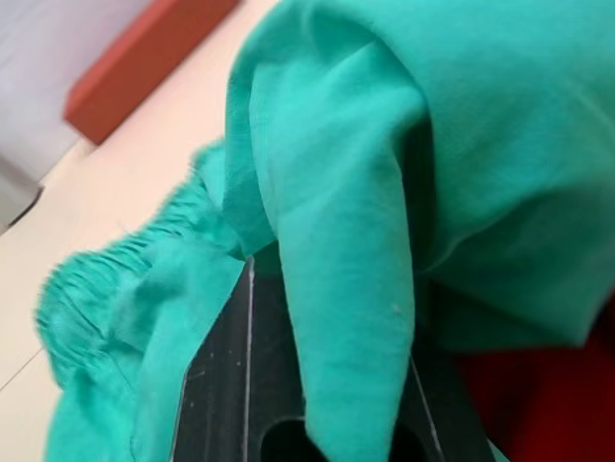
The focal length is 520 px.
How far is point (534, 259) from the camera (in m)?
0.071
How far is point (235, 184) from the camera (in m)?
0.099
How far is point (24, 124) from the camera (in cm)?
71.0
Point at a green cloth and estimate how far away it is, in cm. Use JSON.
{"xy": [456, 145], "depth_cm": 6.2}
